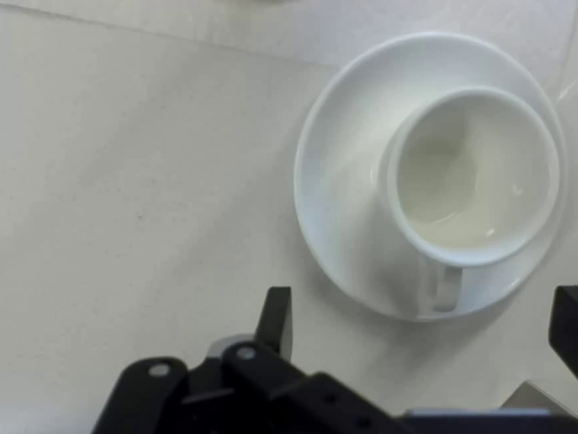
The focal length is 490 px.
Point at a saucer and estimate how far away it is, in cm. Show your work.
Location: (420, 65)
Endpoints: (431, 33), (431, 320)
Apparent span = 320 - 33 = 287 px
Actual span ≈ 12.1 cm
Distance from the camera = focal length * actual span / apparent span = 490 * 12.1 / 287 = 20.7 cm
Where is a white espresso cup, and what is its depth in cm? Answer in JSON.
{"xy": [470, 163], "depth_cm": 21.4}
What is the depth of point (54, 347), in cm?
20.8
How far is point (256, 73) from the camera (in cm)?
20.6
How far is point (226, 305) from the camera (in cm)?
21.8
